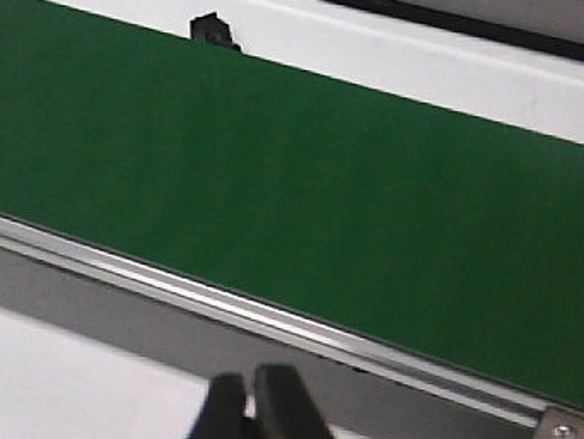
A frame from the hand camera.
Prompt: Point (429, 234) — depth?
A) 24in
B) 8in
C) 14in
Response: C

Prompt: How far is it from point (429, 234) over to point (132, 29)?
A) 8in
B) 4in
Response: A

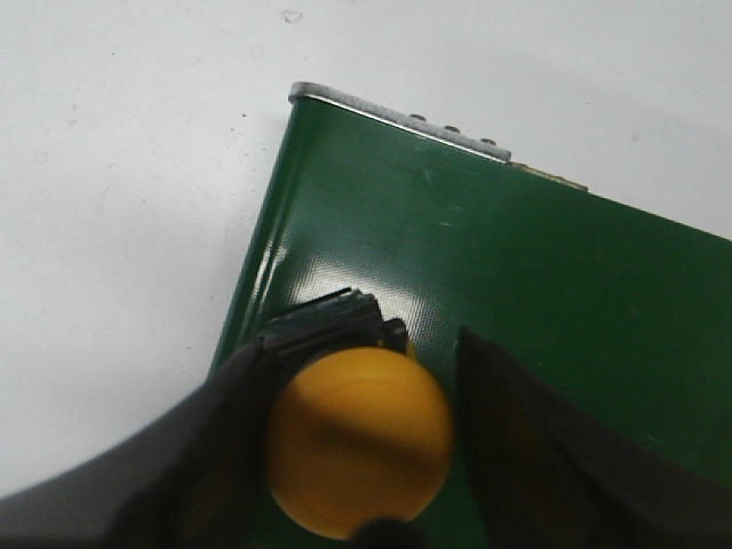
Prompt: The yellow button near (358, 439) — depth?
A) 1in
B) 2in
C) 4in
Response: C

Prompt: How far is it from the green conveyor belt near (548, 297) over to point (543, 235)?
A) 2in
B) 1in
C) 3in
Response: B

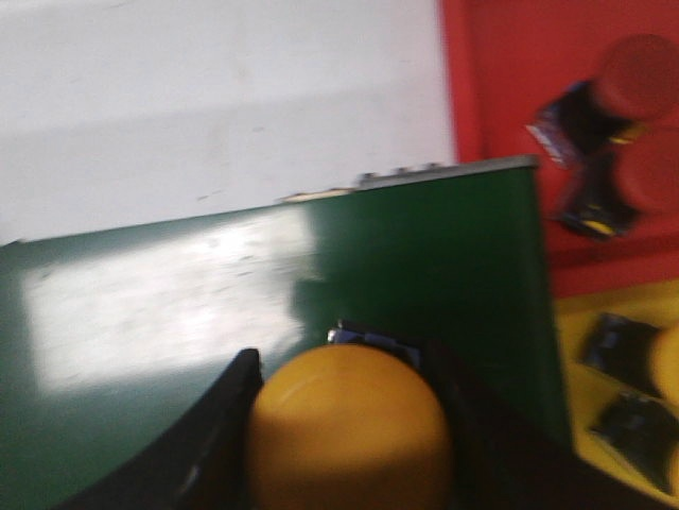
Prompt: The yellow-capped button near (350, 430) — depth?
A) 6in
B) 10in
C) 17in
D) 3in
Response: D

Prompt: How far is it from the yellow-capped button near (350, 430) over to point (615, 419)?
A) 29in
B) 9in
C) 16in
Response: B

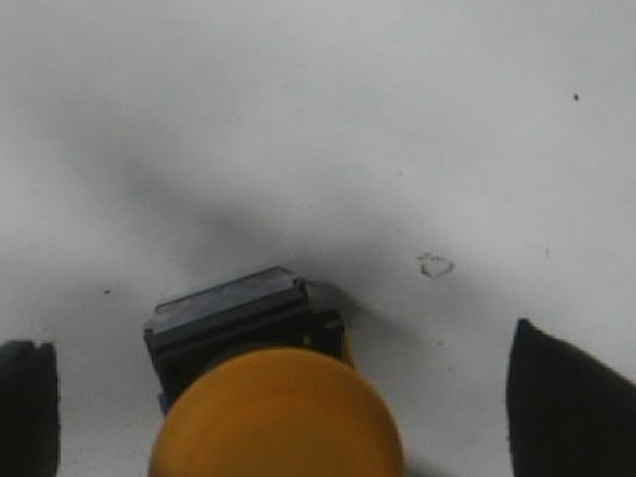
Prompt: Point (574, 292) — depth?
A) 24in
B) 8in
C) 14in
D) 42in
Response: B

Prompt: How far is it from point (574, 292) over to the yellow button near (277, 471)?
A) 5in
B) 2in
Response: A

